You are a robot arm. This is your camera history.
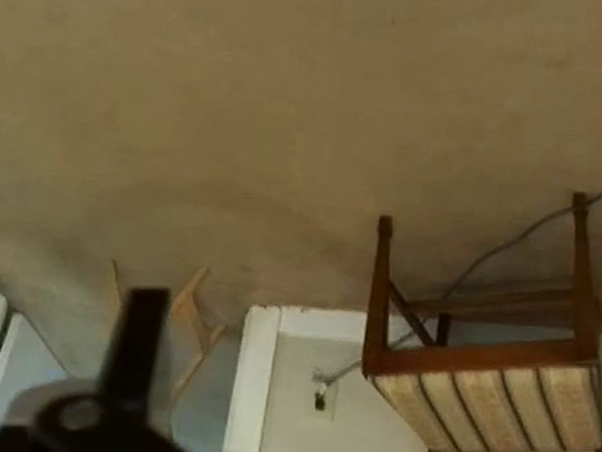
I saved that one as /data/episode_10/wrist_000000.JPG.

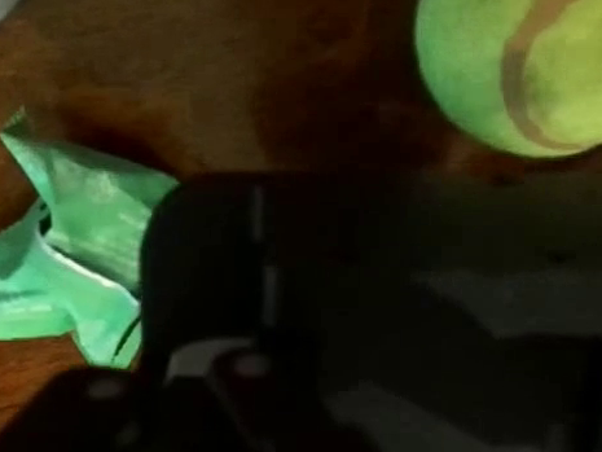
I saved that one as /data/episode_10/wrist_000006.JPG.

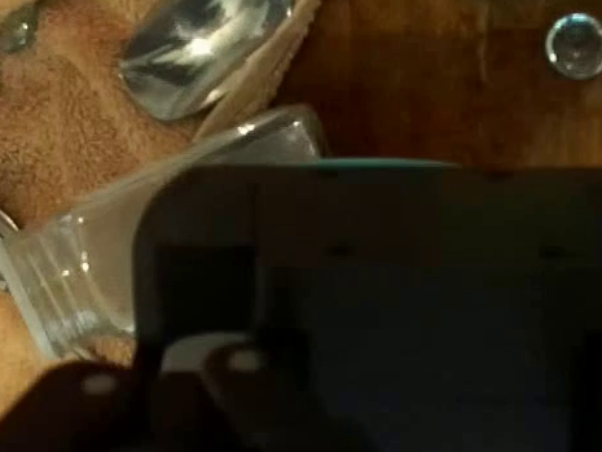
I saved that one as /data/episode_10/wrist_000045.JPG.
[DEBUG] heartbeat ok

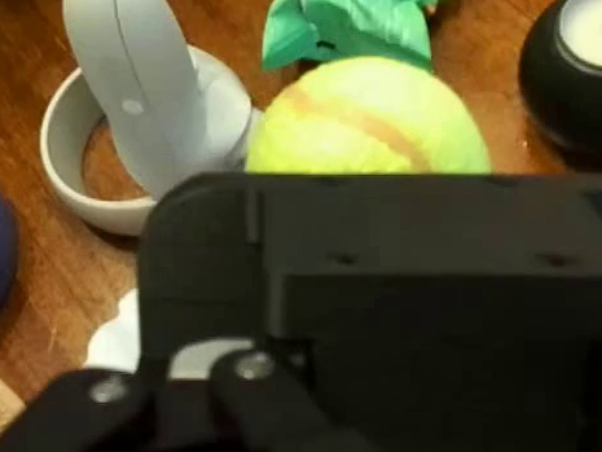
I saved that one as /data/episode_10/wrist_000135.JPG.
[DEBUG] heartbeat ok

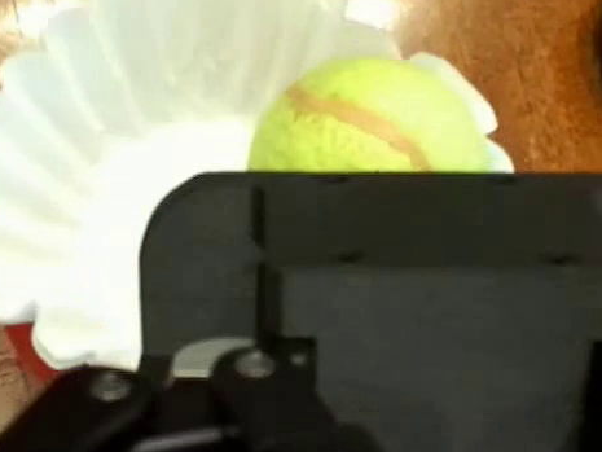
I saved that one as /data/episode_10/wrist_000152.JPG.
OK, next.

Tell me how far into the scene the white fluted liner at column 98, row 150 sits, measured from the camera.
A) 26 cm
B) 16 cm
A
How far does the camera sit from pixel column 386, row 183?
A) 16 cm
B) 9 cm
A
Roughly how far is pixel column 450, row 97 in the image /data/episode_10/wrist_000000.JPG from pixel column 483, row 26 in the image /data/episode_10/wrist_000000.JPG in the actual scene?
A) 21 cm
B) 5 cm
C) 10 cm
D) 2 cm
A
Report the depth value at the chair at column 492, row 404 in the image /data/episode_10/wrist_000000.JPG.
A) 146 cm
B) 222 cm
B
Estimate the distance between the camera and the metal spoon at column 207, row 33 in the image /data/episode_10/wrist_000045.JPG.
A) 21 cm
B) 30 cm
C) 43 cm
B
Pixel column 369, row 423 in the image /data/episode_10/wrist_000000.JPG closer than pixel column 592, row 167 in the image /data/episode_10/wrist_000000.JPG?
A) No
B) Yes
A
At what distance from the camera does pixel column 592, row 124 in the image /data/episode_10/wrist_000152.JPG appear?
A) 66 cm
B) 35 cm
B
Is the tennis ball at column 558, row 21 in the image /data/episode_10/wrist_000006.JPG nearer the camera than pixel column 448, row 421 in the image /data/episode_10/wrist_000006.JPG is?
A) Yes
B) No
B
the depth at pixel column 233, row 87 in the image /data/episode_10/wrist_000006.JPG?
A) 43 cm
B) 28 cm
B
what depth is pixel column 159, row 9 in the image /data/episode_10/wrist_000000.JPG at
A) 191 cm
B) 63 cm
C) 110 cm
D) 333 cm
A
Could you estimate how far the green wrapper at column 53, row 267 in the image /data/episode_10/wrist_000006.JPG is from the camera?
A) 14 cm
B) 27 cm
B
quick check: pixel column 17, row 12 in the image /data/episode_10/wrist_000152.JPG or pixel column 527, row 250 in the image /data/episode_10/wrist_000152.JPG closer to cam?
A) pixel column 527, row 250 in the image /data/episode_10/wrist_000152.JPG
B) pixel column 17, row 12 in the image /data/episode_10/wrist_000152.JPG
A
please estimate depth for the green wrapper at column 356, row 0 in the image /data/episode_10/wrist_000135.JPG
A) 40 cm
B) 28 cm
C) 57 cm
A
